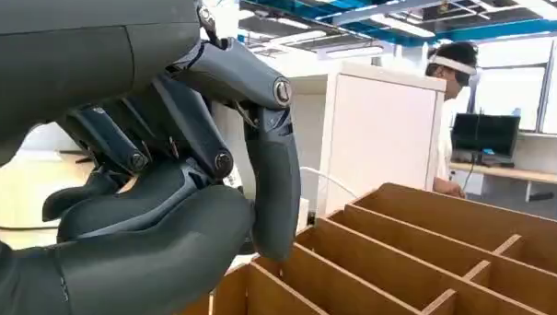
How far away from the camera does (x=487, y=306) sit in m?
0.15

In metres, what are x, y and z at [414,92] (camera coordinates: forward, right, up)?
(0.487, 0.164, 0.078)

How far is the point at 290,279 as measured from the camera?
22.3 centimetres

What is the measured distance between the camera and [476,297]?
15.9 cm

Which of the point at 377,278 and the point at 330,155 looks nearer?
the point at 377,278

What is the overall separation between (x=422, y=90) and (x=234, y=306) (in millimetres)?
379

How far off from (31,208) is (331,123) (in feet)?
1.58

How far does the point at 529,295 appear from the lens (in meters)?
0.16

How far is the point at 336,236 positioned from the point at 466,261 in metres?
0.07

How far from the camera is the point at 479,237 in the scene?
20.5cm

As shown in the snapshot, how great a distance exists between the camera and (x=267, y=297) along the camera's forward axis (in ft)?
0.67

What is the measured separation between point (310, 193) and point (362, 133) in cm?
9.2

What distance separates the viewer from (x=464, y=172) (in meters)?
2.50

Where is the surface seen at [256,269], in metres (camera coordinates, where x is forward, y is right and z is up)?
(0.214, -0.012, -0.061)

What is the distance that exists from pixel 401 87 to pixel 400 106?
0.074 ft

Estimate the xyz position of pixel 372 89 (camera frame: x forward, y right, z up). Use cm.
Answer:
(44.6, 10.3, 7.5)

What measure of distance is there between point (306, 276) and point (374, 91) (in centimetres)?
28.7

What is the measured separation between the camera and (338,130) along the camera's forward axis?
0.43 meters

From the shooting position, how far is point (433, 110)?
0.51 m

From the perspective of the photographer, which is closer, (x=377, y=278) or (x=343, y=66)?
(x=377, y=278)
